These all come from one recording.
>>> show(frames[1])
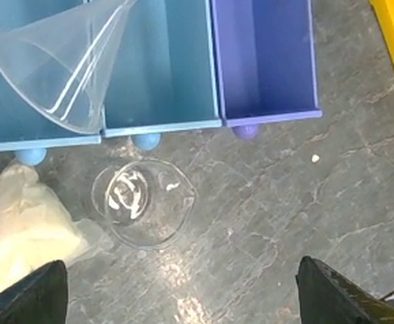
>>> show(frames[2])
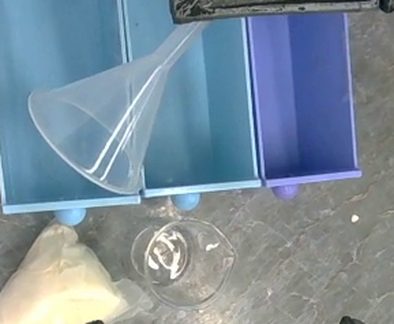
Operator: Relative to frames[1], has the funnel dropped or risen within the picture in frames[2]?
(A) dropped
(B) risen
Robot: (A) dropped
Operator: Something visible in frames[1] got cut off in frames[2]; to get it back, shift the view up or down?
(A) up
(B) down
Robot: (B) down
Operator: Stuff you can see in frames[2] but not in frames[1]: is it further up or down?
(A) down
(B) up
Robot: (B) up
